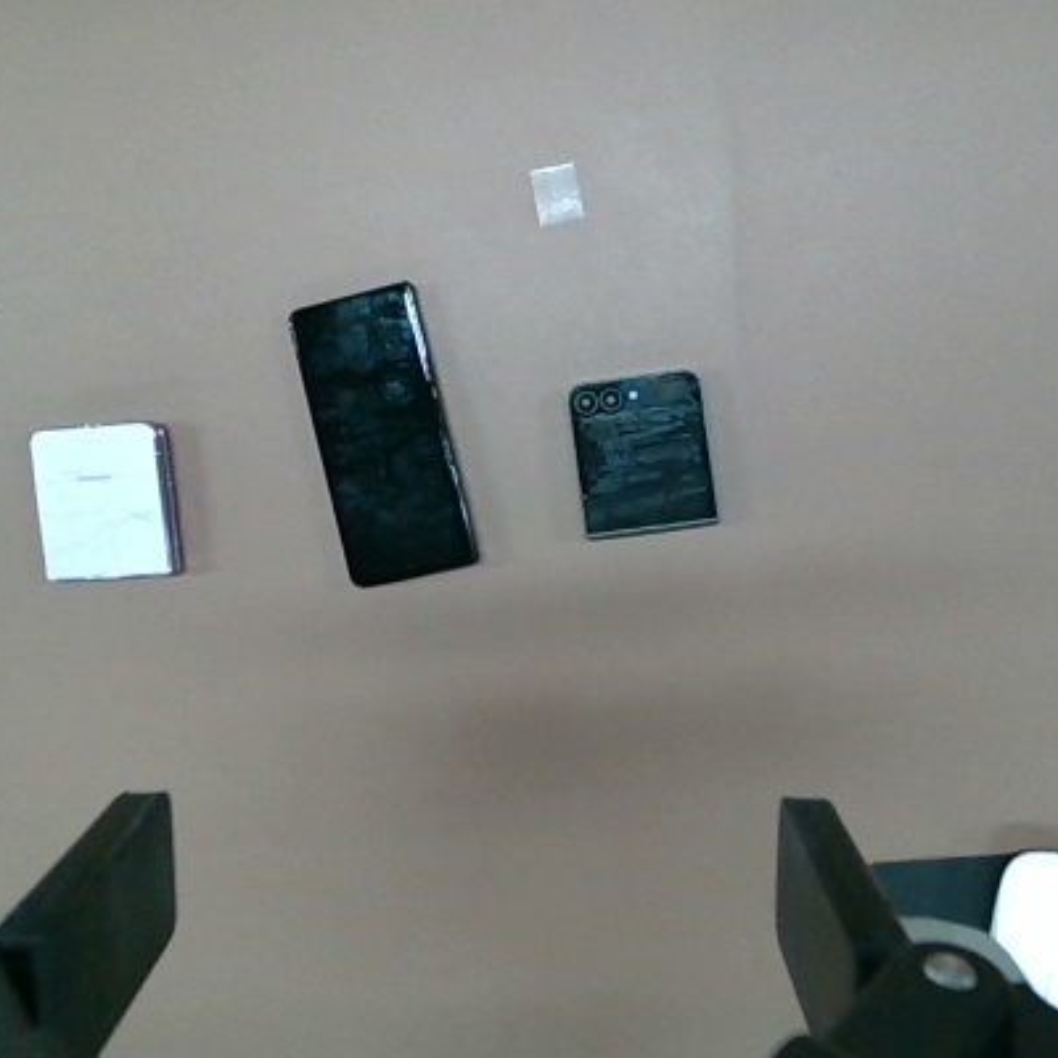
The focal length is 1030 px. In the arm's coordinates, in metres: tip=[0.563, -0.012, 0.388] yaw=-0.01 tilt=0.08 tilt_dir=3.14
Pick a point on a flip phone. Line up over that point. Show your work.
Flip phone: pixel (641, 456)
Spot straight below the gripper: (586, 484)
Error right in the image ≈ 0.030 m
Error up in the image ≈ 0.015 m
Image right, in the arm's axes = (cos(yaw), sin(yaw)) = (cos(-0.01), sin(-0.01)) = (1.000, -0.010)
Image up, in the arm's axes = (-sin(yaw), cos(yaw)) = (0.010, 1.000)
Move = error right × image right + error up × image up = 0.030 × (1.000, -0.010) + 0.015 × (0.010, 1.000) = (0.030, 0.015) m
New position = tip + move = (0.563, -0.012) + (0.030, 0.015) = (0.593, 0.003) m
Length of the move = √(0.030² + 0.015²) = 0.034 m
Lined up before the move (within 0.02 m)? 0.034 ≥ 0.02, so no
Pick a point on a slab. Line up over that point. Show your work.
Slab: pixel (379, 435)
Spot straight below the gripper: (586, 484)
Error right in the image ≈ -0.111 m
Error up in the image ≈ 0.029 m
Image right, in the arm's axes = (cos(yaw), sin(yaw)) = (cos(-0.01), sin(-0.01)) = (1.000, -0.010)
Image up, in the arm's axes = (-sin(yaw), cos(yaw)) = (0.010, 1.000)
Move = error right × image right + error up × image up = -0.111 × (1.000, -0.010) + 0.029 × (0.010, 1.000) = (-0.111, 0.030) m
New position = tip + move = (0.563, -0.012) + (-0.111, 0.030) = (0.452, 0.018) m
Length of the move = √((-0.111)² + 0.030²) = 0.115 m
Lined up before the move (within 0.02 m)? 0.115 ≥ 0.02, so no
